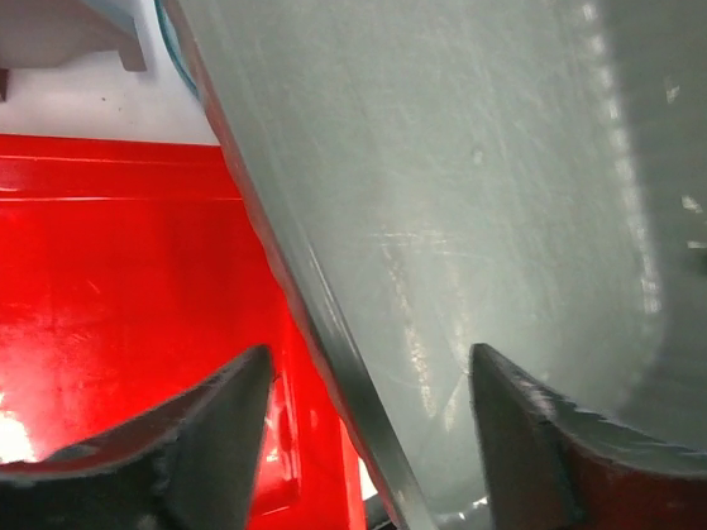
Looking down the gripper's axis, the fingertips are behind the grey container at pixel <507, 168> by 0.12 m.
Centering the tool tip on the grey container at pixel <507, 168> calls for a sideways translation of 0.07 m right.
